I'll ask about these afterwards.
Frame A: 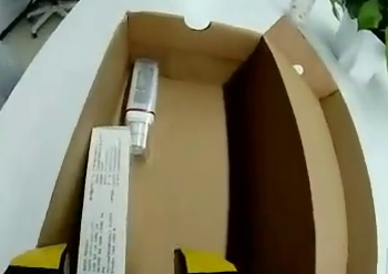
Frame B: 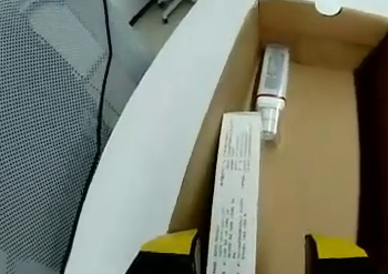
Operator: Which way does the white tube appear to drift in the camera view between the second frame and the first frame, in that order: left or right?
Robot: Left.
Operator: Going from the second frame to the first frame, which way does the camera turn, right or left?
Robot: Right.
